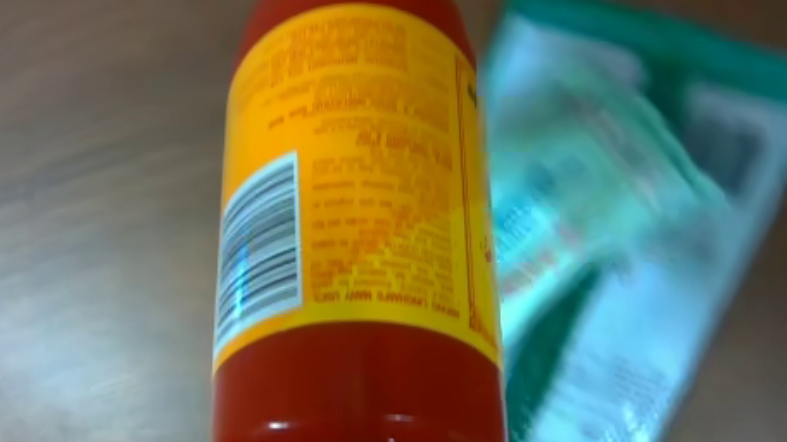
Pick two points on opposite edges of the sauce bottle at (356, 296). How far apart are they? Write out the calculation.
Physical size ≈ 4.4 cm
Endpoints: (216, 296), (496, 296)
Size in the image = 496 - 216 = 280 px
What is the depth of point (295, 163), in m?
0.084
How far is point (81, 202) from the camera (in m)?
0.306
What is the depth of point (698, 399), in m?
0.247
